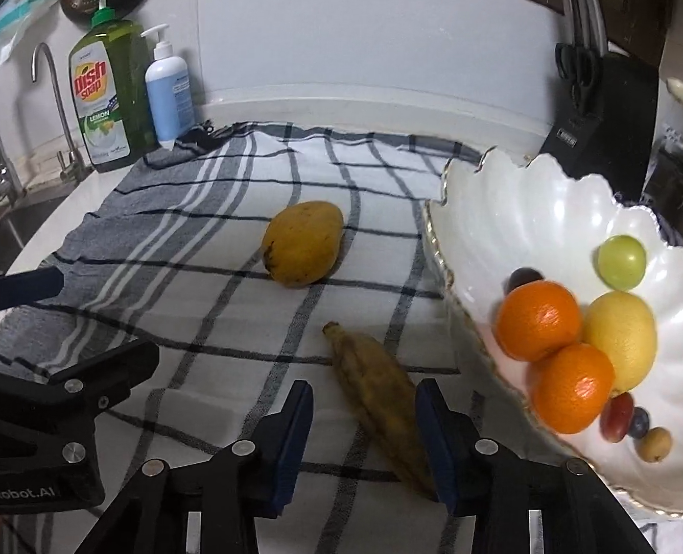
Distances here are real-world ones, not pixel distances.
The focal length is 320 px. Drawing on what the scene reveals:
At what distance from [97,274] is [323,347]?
0.20m

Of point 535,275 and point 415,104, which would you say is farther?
point 415,104

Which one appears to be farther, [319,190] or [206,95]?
[206,95]

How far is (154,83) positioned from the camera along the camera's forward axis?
0.989 ft

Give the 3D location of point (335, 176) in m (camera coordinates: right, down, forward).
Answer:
(-0.007, -0.099, 0.299)

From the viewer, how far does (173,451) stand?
123 mm

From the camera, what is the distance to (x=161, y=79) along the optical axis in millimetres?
299

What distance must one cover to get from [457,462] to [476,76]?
458 millimetres

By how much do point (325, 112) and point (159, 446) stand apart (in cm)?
41.9

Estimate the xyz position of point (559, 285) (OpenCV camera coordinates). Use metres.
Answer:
(0.111, 0.002, 0.134)

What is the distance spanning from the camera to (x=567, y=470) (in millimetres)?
53

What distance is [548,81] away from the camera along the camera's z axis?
31.8 centimetres

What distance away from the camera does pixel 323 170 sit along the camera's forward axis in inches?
12.13

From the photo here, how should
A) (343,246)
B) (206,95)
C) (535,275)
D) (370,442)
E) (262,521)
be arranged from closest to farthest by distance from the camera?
(262,521)
(370,442)
(535,275)
(343,246)
(206,95)

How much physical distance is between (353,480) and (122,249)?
25.1 centimetres

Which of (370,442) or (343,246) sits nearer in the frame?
(370,442)

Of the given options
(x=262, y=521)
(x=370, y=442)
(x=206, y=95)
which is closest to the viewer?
(x=262, y=521)

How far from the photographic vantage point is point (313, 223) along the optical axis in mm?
192

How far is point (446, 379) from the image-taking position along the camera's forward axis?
155mm

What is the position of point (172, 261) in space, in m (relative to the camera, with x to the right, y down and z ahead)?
(-0.129, -0.014, 0.216)

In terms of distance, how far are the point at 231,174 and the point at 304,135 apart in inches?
4.44

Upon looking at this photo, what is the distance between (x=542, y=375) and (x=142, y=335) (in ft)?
0.74

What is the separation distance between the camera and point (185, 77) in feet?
1.07
